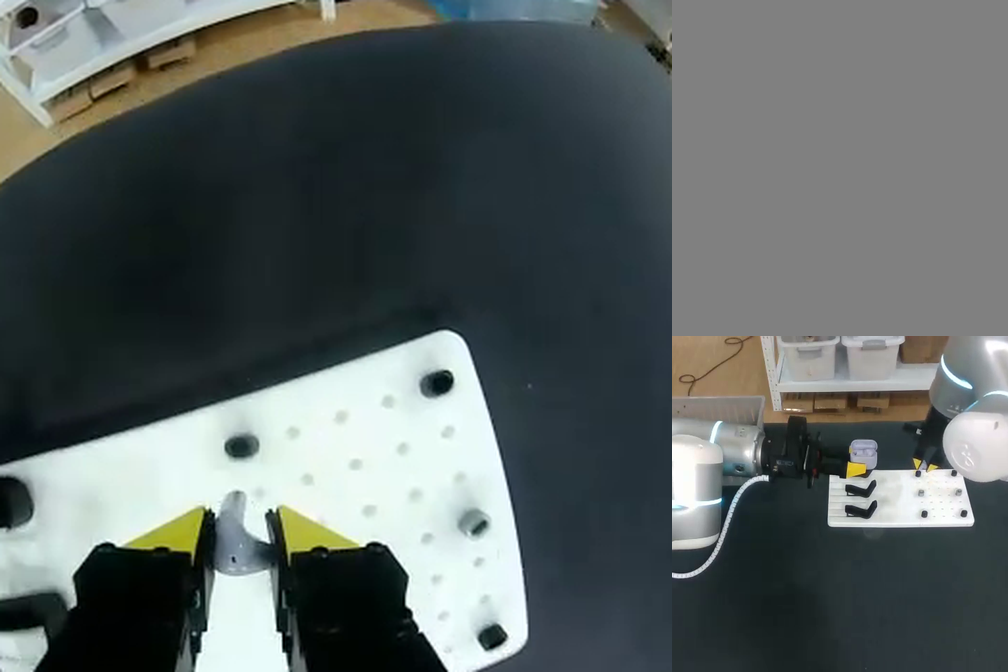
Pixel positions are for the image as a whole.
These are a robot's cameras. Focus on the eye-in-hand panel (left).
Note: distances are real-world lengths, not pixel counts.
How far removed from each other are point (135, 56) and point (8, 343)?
155.3cm

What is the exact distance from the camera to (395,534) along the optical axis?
0.488 ft

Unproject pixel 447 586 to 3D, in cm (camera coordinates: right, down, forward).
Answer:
(5.3, 10.3, 14.4)

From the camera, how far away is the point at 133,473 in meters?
0.15

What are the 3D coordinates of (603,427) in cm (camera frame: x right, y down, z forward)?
(13.6, 4.1, 16.7)

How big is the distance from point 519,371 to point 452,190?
0.299 feet

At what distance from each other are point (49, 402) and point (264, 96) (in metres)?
0.20

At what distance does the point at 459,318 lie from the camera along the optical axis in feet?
0.58

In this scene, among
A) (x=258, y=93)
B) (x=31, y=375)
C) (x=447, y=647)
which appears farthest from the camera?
(x=258, y=93)

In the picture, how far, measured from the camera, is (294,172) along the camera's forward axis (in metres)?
0.19

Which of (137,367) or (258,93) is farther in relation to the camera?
(258,93)

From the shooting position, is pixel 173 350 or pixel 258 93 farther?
pixel 258 93

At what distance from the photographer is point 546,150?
198 mm

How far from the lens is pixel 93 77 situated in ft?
3.54

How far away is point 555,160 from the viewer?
0.20 metres

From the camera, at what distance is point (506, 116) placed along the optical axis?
7.96 inches

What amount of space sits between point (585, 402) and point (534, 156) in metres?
0.13
